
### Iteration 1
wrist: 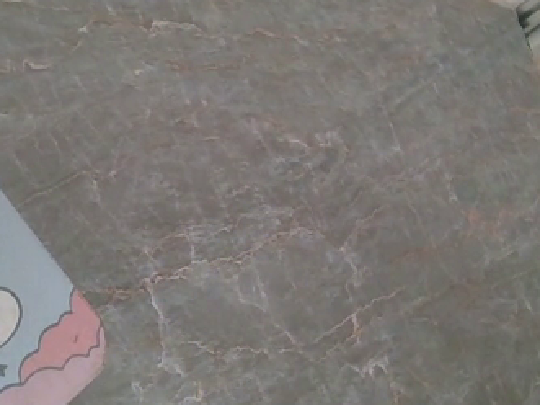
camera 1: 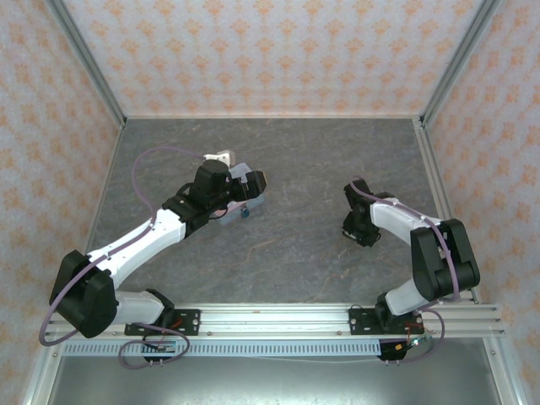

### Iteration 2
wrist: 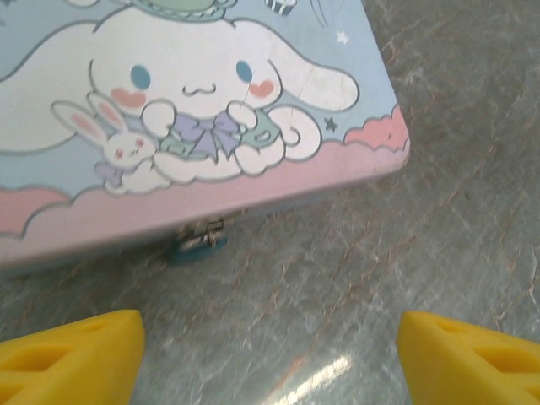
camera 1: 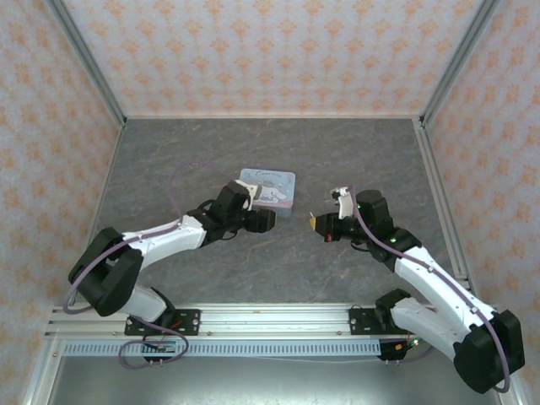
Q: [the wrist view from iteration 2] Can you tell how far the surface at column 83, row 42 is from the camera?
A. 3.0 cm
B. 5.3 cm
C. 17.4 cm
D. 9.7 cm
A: D.
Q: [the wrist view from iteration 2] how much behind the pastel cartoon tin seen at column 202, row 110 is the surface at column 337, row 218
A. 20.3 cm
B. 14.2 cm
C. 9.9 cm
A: C.
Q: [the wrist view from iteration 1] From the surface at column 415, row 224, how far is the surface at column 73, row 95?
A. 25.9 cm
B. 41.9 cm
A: A.
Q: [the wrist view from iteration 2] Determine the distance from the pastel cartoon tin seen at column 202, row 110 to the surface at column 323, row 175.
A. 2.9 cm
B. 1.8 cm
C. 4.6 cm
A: C.
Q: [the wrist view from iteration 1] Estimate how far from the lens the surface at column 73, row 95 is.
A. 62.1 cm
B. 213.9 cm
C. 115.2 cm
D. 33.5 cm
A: D.
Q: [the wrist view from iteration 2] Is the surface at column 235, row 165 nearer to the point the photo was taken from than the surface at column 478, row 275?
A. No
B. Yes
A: B.
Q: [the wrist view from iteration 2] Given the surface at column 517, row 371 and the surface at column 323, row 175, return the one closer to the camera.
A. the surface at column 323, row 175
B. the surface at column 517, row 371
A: B.
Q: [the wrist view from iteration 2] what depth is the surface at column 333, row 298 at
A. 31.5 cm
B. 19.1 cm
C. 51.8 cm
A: B.
